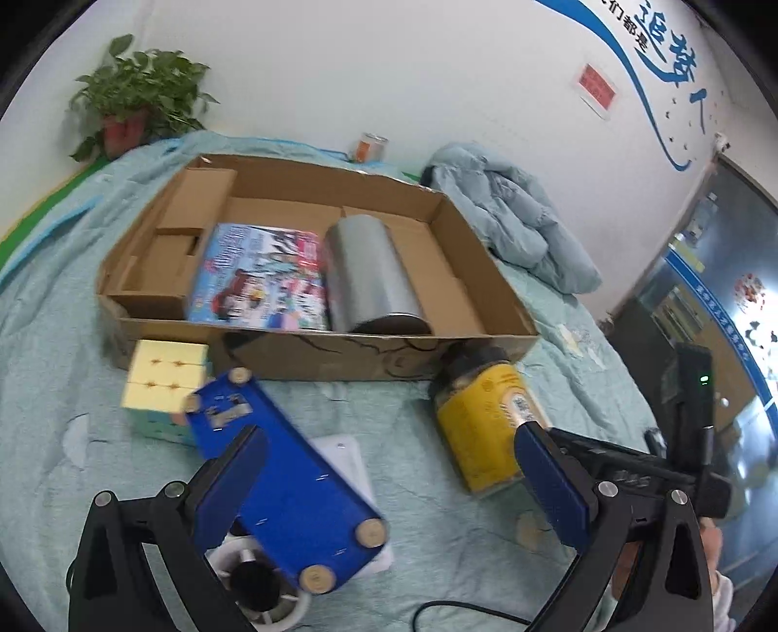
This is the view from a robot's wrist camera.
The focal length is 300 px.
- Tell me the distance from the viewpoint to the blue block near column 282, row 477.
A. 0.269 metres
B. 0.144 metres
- B
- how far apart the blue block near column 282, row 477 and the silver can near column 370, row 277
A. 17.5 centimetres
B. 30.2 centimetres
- A
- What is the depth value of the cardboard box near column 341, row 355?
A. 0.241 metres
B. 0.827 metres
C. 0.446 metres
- A
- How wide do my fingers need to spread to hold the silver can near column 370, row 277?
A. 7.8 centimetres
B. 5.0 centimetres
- A
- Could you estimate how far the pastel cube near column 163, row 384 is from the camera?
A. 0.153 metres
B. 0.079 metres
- A
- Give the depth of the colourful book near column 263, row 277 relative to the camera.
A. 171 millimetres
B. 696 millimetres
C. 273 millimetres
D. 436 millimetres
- C
